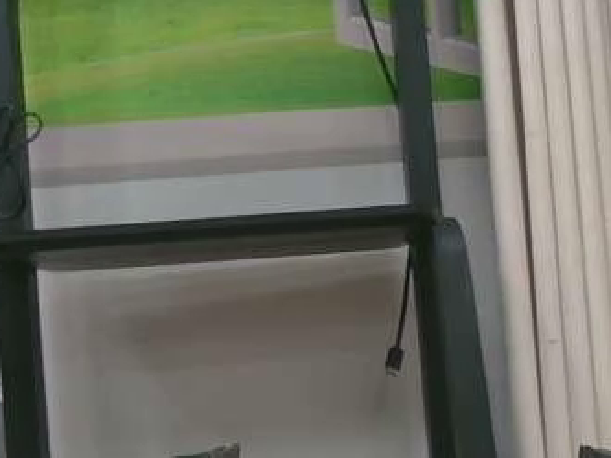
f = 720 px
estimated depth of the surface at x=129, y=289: 104.8 cm
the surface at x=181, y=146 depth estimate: 106.6 cm
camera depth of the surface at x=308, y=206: 104.9 cm
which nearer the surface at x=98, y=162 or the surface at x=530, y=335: The surface at x=530, y=335
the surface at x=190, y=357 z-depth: 103.6 cm
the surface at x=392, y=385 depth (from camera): 102.6 cm
